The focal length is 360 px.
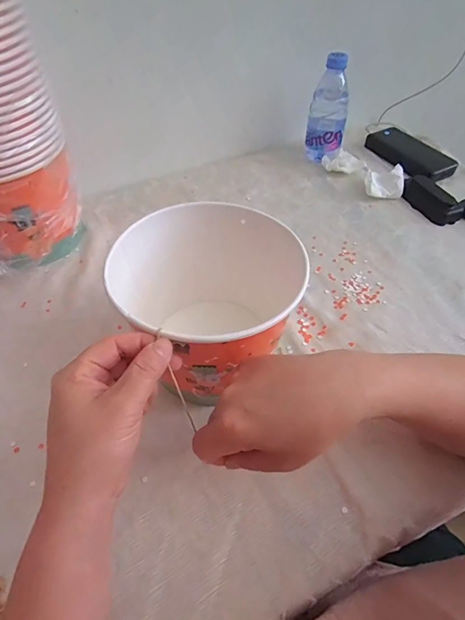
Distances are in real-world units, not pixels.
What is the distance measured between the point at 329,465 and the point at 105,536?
19.6 centimetres

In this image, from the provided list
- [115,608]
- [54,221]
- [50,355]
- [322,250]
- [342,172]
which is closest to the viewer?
[115,608]

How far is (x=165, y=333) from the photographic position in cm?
25.0

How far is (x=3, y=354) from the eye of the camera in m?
0.39

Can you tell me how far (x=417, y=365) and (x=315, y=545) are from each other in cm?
16.3

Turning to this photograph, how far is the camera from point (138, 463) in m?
0.33

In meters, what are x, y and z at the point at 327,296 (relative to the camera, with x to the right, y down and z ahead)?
(0.118, -0.017, 0.454)

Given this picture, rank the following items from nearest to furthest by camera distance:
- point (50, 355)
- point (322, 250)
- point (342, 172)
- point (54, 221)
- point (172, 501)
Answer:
point (172, 501) < point (50, 355) < point (54, 221) < point (322, 250) < point (342, 172)

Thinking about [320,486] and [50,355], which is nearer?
[320,486]

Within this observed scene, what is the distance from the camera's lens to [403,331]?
41.1 centimetres

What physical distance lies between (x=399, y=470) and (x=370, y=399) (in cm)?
14.9

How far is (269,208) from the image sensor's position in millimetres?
578

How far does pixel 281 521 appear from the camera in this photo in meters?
0.30

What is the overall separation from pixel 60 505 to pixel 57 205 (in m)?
0.36

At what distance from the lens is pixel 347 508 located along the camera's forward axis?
0.31 metres

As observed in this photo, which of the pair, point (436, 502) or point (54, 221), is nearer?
point (436, 502)

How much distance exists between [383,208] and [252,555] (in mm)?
507

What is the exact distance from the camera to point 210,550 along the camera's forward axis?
28.7cm

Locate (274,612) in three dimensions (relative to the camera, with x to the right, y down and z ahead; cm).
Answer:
(3.0, 22.0, 26.6)

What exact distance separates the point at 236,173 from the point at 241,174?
0.43 inches

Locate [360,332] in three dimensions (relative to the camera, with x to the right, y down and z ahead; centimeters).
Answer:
(14.5, 2.5, 41.2)

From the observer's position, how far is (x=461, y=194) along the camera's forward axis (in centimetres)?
60.4

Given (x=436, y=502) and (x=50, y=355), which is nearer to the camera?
(x=436, y=502)
